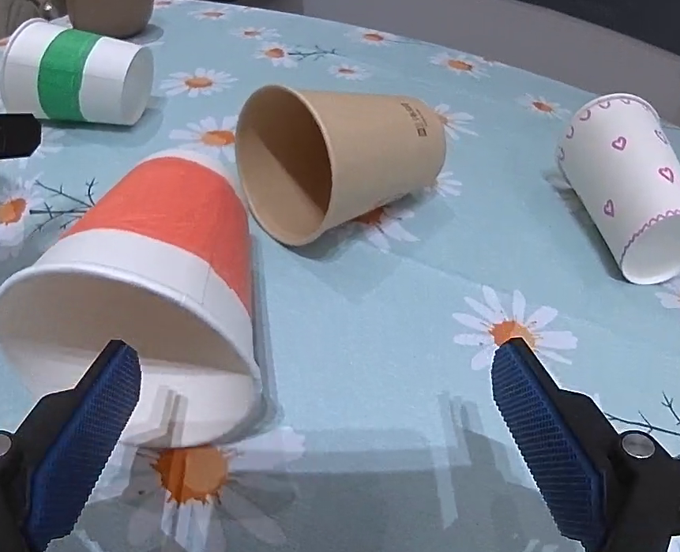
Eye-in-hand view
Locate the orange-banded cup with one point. (146,274)
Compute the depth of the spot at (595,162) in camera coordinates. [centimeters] The distance between the lens and the spot at (595,162) is 23.5 cm.
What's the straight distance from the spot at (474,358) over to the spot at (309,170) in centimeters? In the real scene, the spot at (474,358) and the spot at (309,170) are separated by 12.9 cm, point to point.
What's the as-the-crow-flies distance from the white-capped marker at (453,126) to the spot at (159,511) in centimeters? I can't find the white-capped marker in this picture.
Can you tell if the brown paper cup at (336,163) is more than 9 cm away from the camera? Yes.
